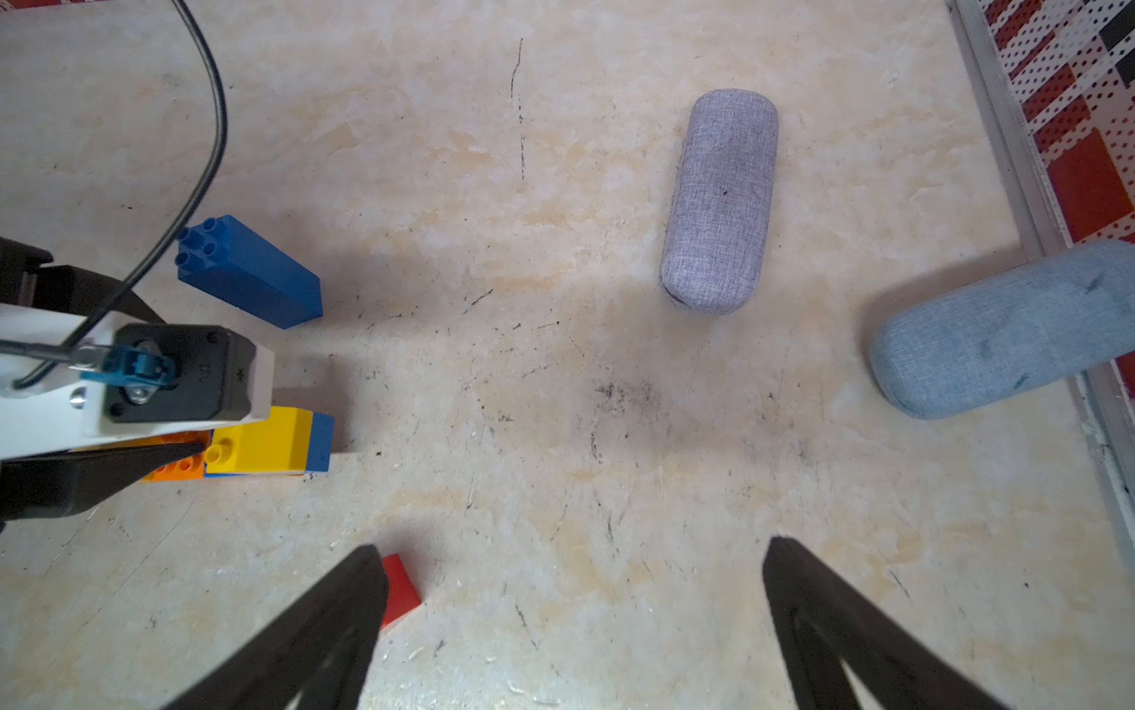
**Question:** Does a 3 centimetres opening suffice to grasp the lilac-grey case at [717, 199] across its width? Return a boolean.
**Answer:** False

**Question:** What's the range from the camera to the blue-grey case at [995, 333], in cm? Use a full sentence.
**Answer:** From the look of it, the blue-grey case at [995, 333] is 22.2 centimetres from the camera.

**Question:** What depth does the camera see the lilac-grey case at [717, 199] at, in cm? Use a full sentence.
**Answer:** Looking through the camera, the lilac-grey case at [717, 199] is about 25.7 centimetres away.

